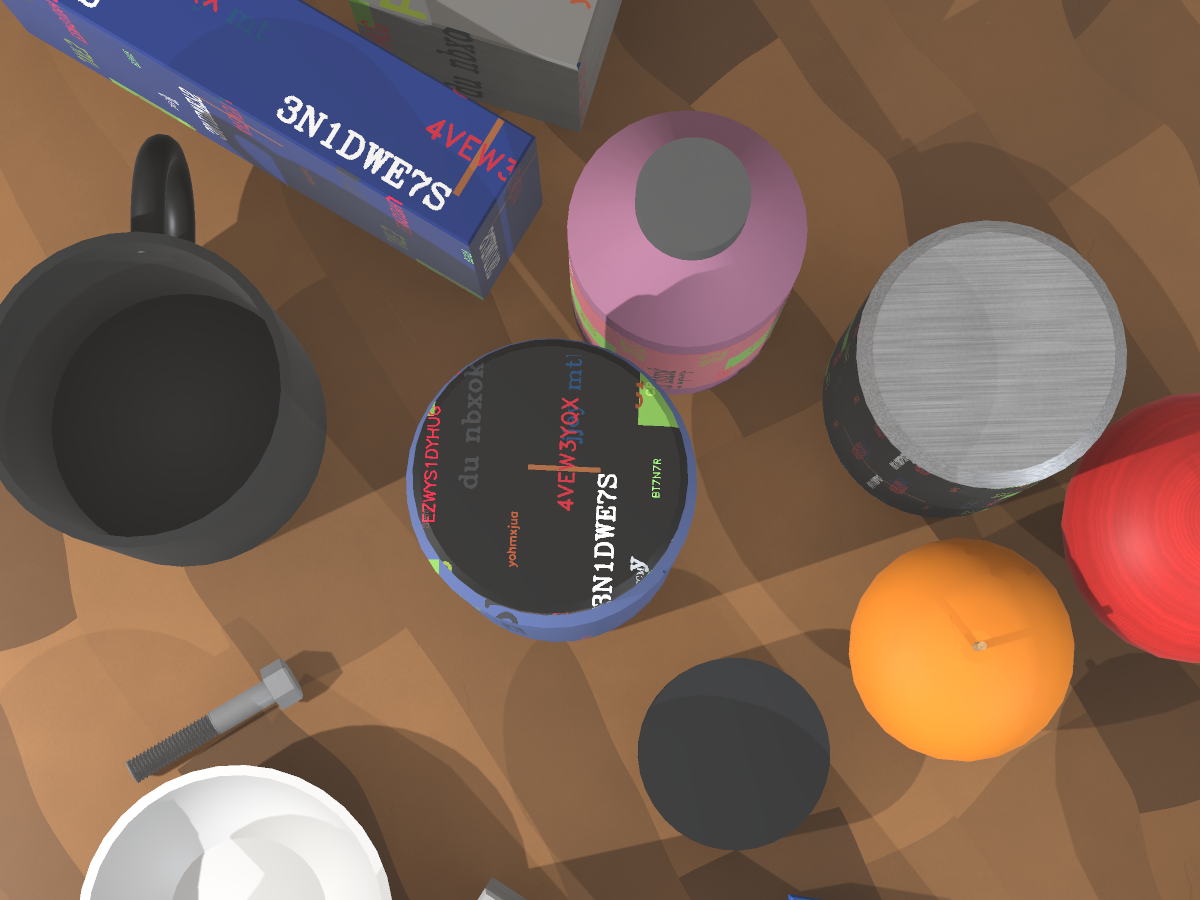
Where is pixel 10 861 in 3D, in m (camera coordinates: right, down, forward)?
(-0.183, 0.128, 0.759)

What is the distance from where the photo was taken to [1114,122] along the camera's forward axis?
78.4 cm

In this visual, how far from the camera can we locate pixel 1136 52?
787 mm

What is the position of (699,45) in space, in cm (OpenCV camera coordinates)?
(3.2, -13.0, 78.7)

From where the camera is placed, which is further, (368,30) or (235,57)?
(368,30)

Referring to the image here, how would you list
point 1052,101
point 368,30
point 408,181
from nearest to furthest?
point 408,181 < point 368,30 < point 1052,101

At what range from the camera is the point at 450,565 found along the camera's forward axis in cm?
61.7

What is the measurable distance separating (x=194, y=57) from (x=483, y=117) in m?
0.083

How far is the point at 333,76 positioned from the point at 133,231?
7.3cm

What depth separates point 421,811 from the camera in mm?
761

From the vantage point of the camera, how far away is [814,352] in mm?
776

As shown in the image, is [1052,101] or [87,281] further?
[1052,101]

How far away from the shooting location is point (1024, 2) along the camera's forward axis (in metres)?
0.789

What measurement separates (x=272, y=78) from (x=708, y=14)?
16.4 cm

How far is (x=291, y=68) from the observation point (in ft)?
2.267

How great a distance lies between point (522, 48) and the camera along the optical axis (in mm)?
707

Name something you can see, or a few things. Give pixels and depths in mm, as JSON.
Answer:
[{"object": "bolt", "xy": [221, 719], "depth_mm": 754}, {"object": "cap", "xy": [734, 753], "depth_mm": 741}]

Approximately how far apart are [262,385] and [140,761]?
0.123 metres
